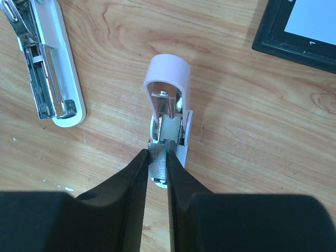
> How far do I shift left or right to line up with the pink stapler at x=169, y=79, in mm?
7 millimetres right.
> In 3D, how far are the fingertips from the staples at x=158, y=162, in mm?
My estimate: 5 millimetres.
